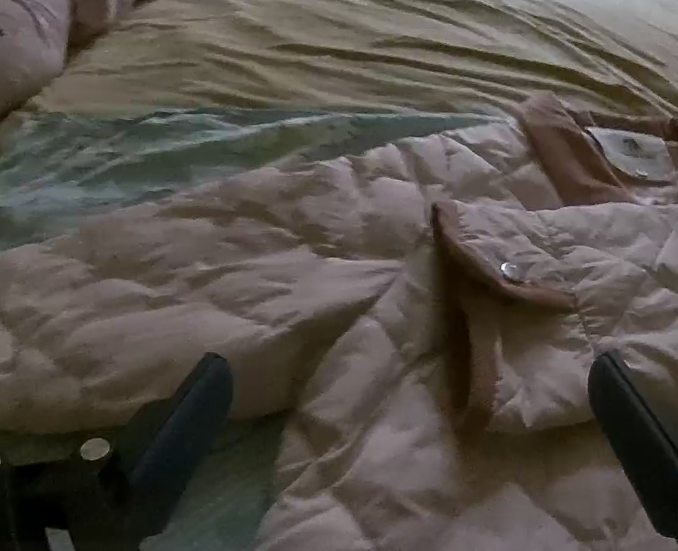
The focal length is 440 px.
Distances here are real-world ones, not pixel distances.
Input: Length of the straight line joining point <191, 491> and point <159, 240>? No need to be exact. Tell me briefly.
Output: distance from point <191, 491> to point <159, 240> is roughly 16 cm
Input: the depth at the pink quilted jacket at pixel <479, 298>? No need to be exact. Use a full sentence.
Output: The image puts the pink quilted jacket at pixel <479, 298> at a depth of 22 cm.
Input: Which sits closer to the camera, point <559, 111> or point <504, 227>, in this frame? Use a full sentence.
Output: Out of point <559, 111> and point <504, 227>, closest to the camera is point <504, 227>.
